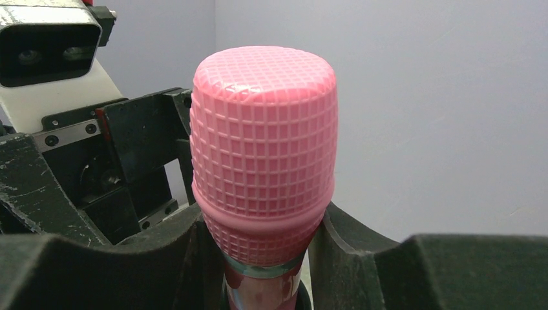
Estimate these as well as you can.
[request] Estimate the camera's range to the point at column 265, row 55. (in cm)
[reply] I'd estimate 8.0 cm.
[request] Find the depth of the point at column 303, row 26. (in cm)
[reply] The point at column 303, row 26 sits about 38.6 cm away.
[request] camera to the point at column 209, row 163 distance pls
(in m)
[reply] Maybe 0.070 m.
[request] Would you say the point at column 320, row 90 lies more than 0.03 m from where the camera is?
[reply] yes
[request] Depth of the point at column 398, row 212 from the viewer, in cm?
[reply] It's about 36.9 cm away.
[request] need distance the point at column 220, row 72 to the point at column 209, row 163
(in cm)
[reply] I get 2.2 cm.
